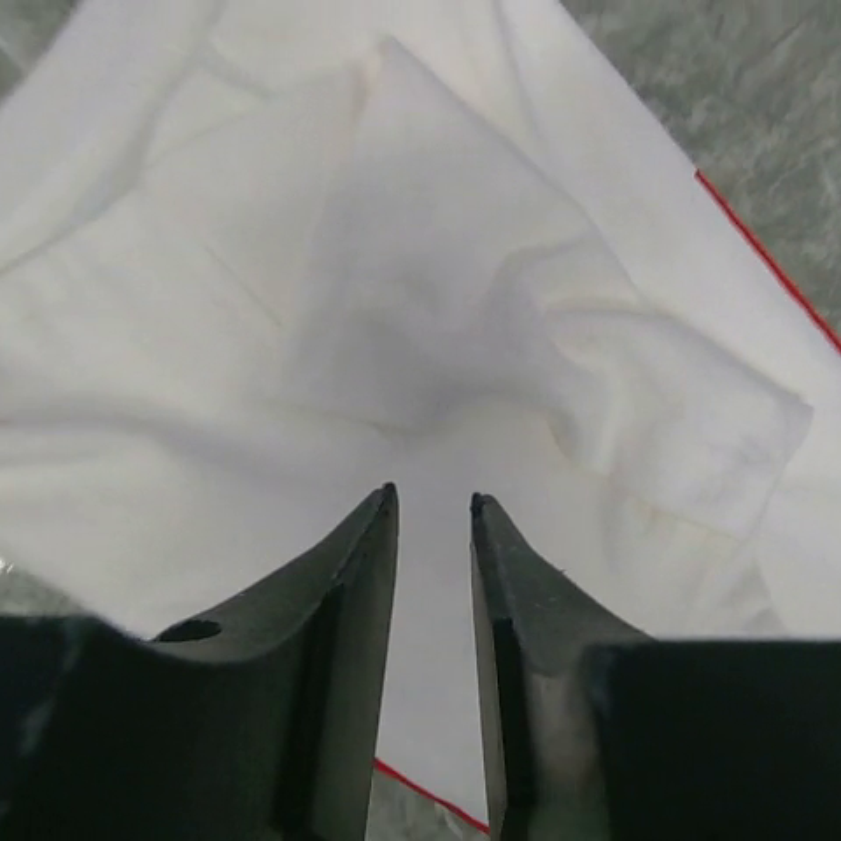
Would you say the white cloth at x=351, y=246 is less than 60 mm from the gripper's fingertips?
a: Yes b: No
-> b
